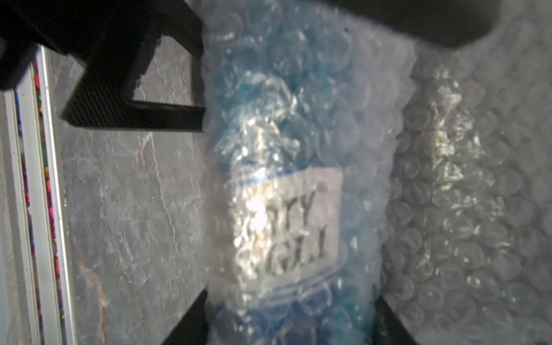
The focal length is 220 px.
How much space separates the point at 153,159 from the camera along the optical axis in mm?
144

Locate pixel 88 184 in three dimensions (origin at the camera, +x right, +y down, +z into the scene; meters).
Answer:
(-0.136, 0.008, 0.169)

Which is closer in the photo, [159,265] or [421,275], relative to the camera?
[421,275]

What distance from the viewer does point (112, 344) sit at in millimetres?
171

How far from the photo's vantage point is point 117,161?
0.156m

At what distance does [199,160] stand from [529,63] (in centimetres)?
15.1

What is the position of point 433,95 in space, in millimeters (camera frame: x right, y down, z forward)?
(64, -29, 88)

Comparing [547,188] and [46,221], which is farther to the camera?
[46,221]

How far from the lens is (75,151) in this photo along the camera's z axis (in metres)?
0.172

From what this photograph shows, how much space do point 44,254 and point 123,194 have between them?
0.357 feet

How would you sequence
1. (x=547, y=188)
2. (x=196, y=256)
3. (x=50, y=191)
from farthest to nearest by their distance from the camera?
(x=50, y=191) → (x=196, y=256) → (x=547, y=188)

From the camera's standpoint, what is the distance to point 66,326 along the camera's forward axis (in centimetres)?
19.2

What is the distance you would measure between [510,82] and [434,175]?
0.135 ft

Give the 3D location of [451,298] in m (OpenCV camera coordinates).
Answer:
(0.073, 0.049, 0.092)

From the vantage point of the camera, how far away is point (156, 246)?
0.149 meters

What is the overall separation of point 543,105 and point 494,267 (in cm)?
5.9

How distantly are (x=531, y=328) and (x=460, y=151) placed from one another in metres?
0.069

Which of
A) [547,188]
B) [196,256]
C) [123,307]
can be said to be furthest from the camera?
[123,307]

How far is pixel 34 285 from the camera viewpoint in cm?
20.7

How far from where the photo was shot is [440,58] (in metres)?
0.085

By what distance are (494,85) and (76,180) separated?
9.96 inches

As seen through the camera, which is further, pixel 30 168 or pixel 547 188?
pixel 30 168

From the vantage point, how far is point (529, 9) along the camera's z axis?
0.076 metres
